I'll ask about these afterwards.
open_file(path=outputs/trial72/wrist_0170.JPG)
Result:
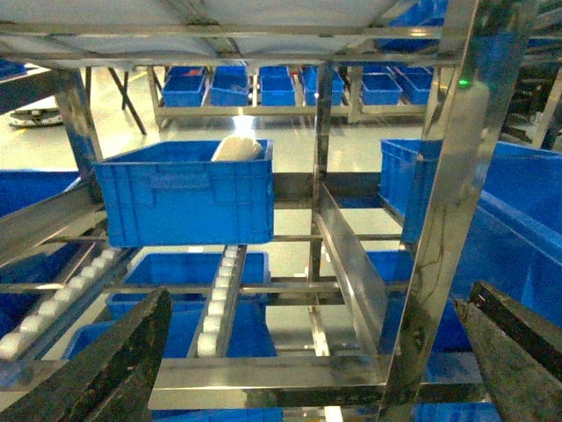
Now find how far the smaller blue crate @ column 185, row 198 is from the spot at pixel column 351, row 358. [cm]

40

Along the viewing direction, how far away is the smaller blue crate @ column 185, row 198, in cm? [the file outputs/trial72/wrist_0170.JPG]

64

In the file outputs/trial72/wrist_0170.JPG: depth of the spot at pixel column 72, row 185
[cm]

100

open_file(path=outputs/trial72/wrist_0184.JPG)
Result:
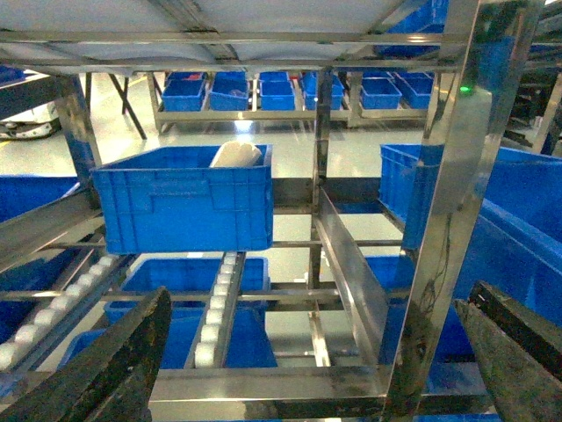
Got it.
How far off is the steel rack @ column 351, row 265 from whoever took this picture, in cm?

61

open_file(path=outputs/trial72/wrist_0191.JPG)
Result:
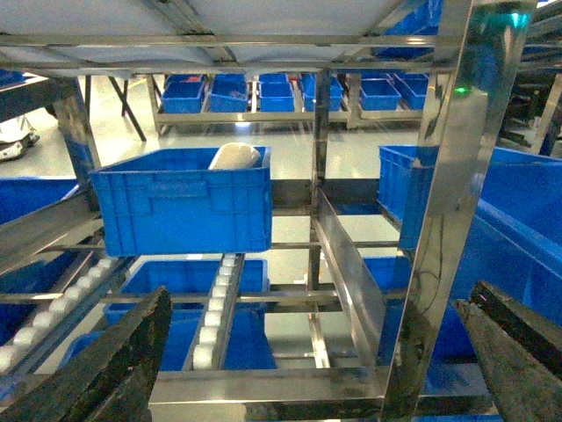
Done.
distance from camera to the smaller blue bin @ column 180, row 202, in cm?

63

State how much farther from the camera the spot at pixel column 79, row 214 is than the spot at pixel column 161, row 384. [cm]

55

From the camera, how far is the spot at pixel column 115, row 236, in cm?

65

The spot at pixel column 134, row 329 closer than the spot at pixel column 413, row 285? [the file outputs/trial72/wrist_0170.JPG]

yes

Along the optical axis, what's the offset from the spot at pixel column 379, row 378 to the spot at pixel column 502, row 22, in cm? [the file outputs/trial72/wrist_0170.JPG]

-18

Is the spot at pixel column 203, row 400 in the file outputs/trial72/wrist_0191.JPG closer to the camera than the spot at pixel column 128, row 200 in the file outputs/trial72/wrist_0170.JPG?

yes

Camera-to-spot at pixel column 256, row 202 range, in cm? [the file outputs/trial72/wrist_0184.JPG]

64

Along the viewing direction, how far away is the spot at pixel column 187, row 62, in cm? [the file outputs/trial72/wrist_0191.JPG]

66

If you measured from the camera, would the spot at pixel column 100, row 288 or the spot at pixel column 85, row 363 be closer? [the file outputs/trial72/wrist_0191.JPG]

spot at pixel column 85, row 363

